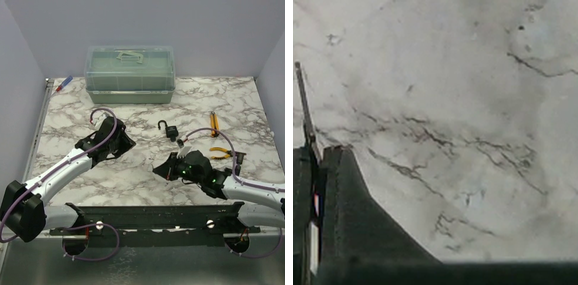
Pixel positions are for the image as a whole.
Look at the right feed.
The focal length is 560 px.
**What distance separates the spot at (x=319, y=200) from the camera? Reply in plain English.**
10.5 centimetres or so.

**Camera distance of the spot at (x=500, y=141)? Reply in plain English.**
The depth is 23.5 centimetres.

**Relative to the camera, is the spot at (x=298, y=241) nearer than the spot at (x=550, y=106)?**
Yes.

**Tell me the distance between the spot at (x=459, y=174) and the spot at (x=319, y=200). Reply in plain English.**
Around 14.4 centimetres, point to point.

